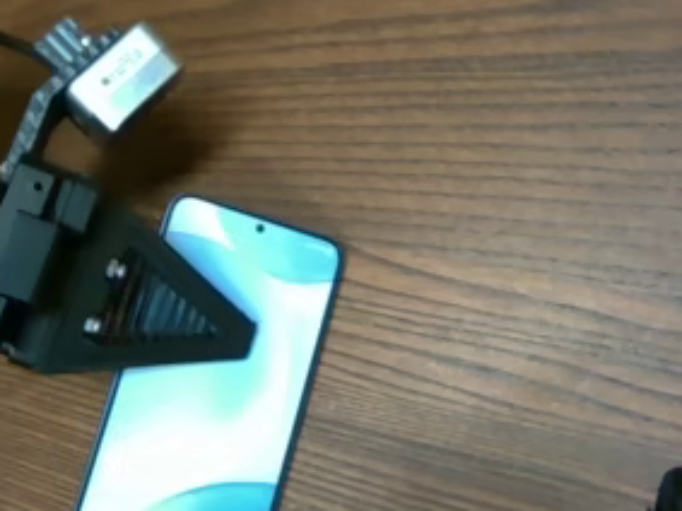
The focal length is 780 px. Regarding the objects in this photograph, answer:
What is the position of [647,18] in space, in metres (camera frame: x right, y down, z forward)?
(0.123, -0.096, 0.322)

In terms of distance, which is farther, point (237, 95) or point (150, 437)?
point (237, 95)

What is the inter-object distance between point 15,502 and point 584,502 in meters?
0.238

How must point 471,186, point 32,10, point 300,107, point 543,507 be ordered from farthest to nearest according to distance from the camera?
point 32,10 → point 300,107 → point 471,186 → point 543,507

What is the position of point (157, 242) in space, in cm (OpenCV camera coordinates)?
(-6.6, -0.5, 27.7)

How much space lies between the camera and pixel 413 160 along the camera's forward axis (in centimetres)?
33.2

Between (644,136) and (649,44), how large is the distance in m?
0.039

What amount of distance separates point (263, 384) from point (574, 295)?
125mm

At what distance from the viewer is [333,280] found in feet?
1.063

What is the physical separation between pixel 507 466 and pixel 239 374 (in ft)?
0.353

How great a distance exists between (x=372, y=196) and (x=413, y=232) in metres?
0.024

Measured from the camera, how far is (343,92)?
345 mm

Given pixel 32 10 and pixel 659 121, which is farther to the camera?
pixel 32 10

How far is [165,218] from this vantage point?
0.321m

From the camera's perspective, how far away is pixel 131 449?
308mm

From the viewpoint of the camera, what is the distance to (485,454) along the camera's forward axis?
0.303 metres

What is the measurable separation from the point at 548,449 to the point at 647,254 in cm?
8.2

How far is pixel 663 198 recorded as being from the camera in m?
0.307

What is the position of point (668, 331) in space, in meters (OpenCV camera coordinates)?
(0.119, 0.027, 0.298)

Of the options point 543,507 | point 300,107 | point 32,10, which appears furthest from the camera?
point 32,10

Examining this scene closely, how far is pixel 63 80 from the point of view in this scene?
274mm

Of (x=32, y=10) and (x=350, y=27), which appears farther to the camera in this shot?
(x=32, y=10)

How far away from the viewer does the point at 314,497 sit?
314 mm
